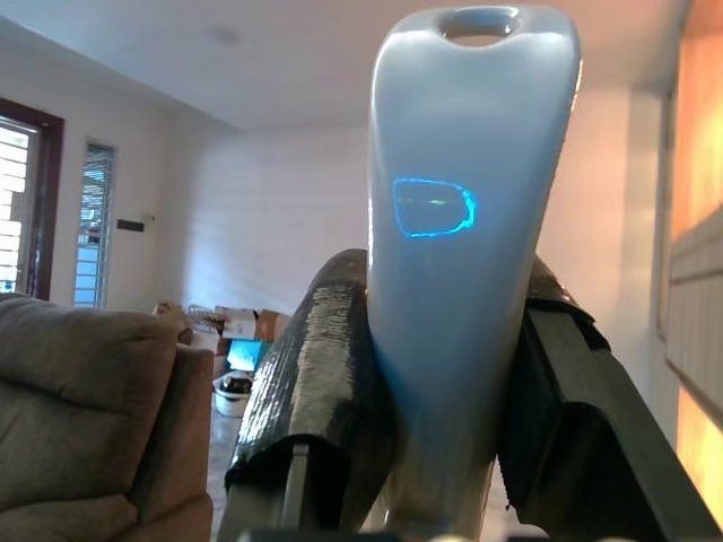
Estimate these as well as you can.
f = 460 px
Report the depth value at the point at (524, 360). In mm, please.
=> 63
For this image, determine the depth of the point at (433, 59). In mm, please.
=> 63
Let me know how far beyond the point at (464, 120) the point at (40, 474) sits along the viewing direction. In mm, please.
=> 813
